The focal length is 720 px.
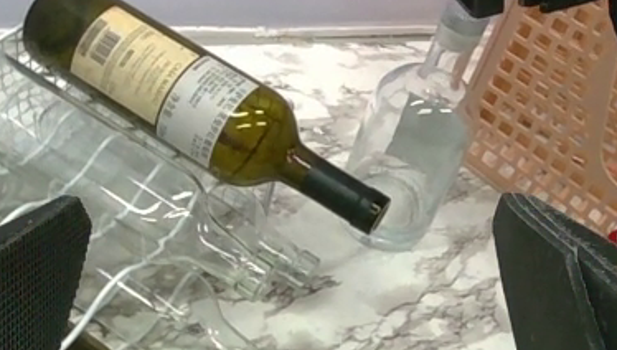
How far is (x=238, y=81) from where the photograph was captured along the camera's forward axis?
48.8cm

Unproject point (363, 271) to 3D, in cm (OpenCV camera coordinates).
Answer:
(4.8, 8.3, 63.0)

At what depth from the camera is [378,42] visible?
34.51 inches

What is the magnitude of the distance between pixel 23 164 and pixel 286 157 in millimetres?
172

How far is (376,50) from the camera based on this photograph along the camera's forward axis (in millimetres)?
860

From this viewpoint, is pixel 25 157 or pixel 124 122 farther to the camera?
pixel 124 122

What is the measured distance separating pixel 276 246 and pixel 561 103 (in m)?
0.29

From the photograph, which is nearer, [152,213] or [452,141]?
[152,213]

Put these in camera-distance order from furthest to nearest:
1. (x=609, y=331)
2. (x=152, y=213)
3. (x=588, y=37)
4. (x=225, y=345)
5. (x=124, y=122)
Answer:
1. (x=588, y=37)
2. (x=225, y=345)
3. (x=124, y=122)
4. (x=152, y=213)
5. (x=609, y=331)

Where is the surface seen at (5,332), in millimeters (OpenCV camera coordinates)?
(-47, 24, 113)

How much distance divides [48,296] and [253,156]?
1.170 feet

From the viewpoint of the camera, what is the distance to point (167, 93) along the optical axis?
484 millimetres

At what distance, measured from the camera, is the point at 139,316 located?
555 mm

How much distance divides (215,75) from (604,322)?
41.4cm

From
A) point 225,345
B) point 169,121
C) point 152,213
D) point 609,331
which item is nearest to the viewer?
point 609,331

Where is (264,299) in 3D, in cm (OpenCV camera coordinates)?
(-3.5, 10.0, 59.0)

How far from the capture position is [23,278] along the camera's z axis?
4.68 inches

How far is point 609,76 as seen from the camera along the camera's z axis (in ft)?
1.96

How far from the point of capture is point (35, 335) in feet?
0.41

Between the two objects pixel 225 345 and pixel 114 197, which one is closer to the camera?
pixel 114 197

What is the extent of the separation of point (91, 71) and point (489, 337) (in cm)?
38.5

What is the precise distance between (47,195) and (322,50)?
1.439 feet

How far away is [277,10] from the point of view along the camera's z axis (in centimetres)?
83.9
